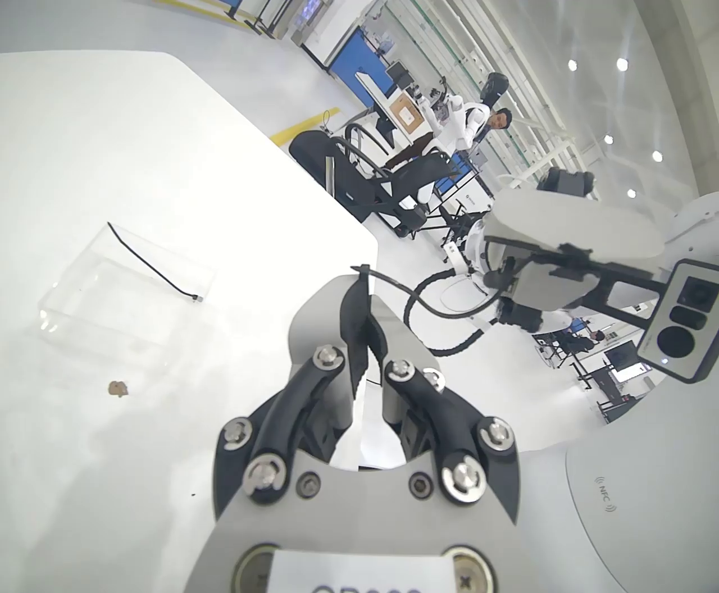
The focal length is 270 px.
**Question:** What's the distance to the small brown scrap @ x=118, y=388 from the camera position? Give it in feet.
**Answer:** 0.6 feet

**Question:** What depth does the camera see the spot at x=117, y=82 at? Give it in feet.
**Answer:** 1.2 feet

**Question:** Of the spot at x=543, y=72 and the spot at x=483, y=112, which one is farther from the camera?
**Answer:** the spot at x=543, y=72

**Question:** Who's farther from the camera here, the spot at x=109, y=434 or the spot at x=624, y=386?
**Answer:** the spot at x=624, y=386

**Question:** How far is the small brown scrap @ x=118, y=388 from the spot at x=483, y=112? Give it in feet.
**Answer:** 8.6 feet

